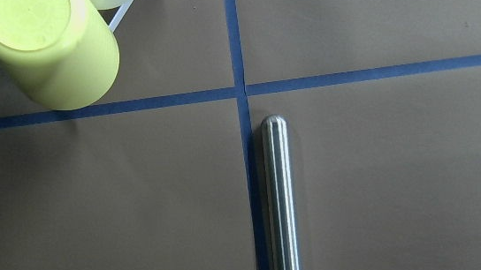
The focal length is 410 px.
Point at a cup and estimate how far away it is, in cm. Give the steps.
Pixel: (38, 25)
Edges: (3, 67), (90, 1)
Apparent span = √((90 − 3)² + (67 − 1)²) = 109 px
Physical span ≈ 5.7 cm
Depth = focal length × physical span / apparent span = 410 × 5.7 / 109 = 21.4 cm
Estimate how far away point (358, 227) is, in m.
0.365
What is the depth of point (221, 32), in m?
0.362
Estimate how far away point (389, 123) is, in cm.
36.3
